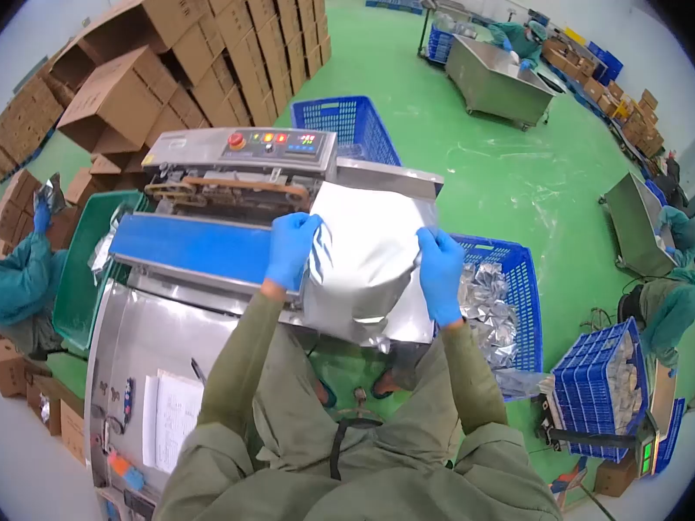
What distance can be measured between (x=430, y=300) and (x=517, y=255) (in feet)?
2.67

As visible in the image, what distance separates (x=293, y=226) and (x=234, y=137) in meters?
0.31

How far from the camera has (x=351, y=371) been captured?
106.4 centimetres

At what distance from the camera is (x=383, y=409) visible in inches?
39.09

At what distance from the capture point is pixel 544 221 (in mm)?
1409

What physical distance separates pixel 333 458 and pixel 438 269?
0.45 meters

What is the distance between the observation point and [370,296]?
1.375ft

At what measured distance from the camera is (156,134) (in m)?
0.65

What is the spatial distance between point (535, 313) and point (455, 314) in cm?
71.6

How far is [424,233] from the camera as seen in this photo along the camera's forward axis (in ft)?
1.31

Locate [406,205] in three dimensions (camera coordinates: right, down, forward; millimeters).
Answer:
(96, -89, 421)

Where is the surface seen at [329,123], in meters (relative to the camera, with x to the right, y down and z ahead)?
(-0.092, -0.754, 1.334)

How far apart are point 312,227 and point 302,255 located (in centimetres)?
5.5

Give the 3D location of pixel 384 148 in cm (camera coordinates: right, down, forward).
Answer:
(17.3, -51.3, 114.0)

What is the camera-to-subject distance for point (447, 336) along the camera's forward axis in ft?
1.27

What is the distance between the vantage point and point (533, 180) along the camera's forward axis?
1530 mm

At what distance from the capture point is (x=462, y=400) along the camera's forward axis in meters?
0.38
